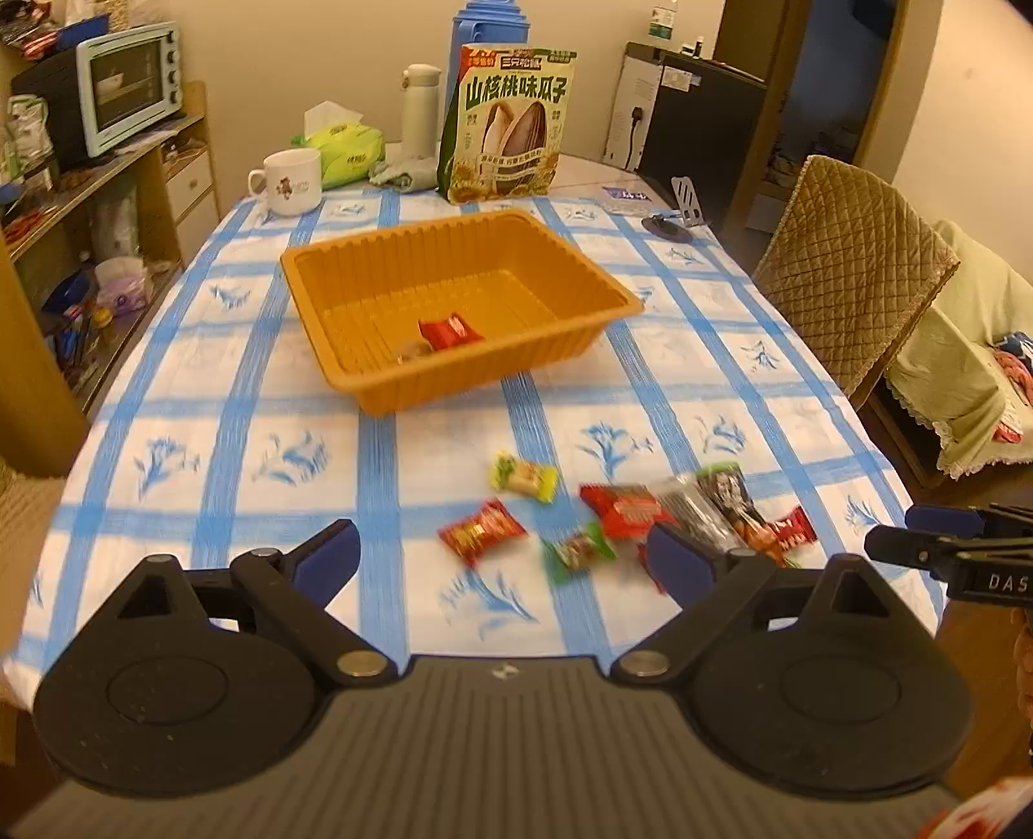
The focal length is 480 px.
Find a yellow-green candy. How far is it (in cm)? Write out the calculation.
Position in the image: (523, 475)
Endpoints: (492, 469), (557, 487)
Apparent span = sqrt((557 - 492)^2 + (487 - 469)^2) = 67 px
Actual span: about 4.7 cm
Depth = focal length * actual span / apparent span = 480 * 4.7 / 67 = 33.7 cm
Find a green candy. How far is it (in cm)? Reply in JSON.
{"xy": [580, 550], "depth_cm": 29.0}
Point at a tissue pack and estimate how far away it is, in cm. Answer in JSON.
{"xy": [339, 151], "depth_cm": 65.3}
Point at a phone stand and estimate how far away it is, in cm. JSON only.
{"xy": [685, 198], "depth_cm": 65.7}
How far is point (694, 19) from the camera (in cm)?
93.9
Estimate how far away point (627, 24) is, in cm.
99.0
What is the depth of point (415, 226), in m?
0.46
